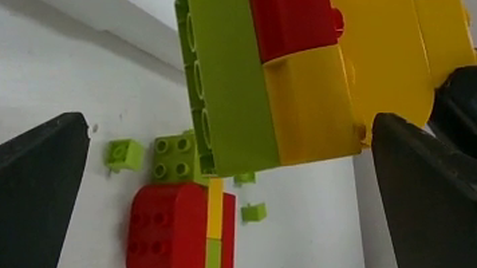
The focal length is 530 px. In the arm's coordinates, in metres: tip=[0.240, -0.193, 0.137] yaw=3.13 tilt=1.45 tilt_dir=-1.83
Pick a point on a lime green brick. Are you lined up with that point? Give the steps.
Lime green brick: at (233, 126)
Where the gripper would land, going straight down: (224, 125)
Error right in the image ≈ 0.003 m
Error up in the image ≈ 0.001 m
Image right, in the arm's axes = (cos(yaw), sin(yaw)) = (cos(3.13), sin(3.13)) = (-1.000, 0.012)
Image up, in the arm's axes = (-sin(yaw), cos(yaw)) = (-0.012, -1.000)
Move = error right × image right + error up × image up = 0.003 × (-1.000, 0.012) + 0.001 × (-0.012, -1.000) = (-0.003, -0.001) m
Target = tip + move = (0.240, -0.193) + (-0.003, -0.001) = (0.237, -0.194) m
Distance to move = √((-0.003)² + (-0.001)²) = 0.003 m
Lined up (within 0.02 m)? 0.003 < 0.02, so yes
